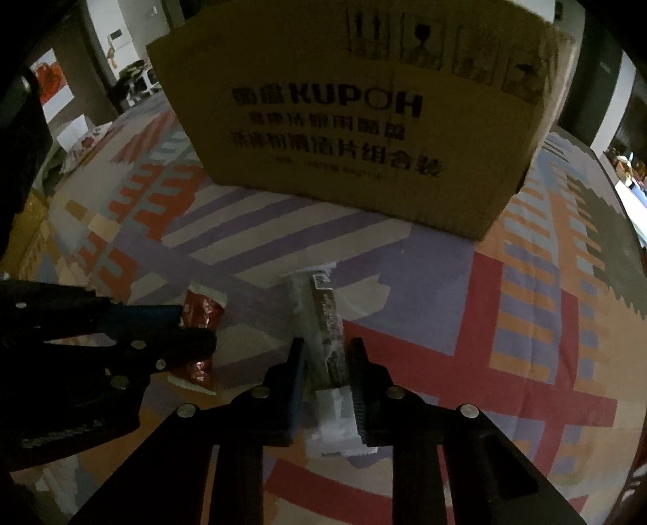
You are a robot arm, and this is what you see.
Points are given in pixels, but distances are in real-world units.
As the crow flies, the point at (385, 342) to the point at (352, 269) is 49 millimetres.
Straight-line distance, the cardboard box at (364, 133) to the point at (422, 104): 36 millimetres.
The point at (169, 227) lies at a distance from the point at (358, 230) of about 166 millimetres.
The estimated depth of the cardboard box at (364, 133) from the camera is 111 millimetres.
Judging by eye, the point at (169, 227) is 190 millimetres from the camera.
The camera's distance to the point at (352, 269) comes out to 153 millimetres.
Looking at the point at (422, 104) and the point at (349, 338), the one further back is the point at (349, 338).
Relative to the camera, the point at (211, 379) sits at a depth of 126 millimetres.
